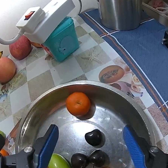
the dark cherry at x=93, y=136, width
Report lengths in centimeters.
2.7 centimeters.
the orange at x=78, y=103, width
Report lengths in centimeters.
4.0 centimeters.
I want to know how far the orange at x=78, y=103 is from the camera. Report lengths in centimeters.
18.1 centimeters.
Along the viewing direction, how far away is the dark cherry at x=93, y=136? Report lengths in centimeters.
16.8 centimeters.
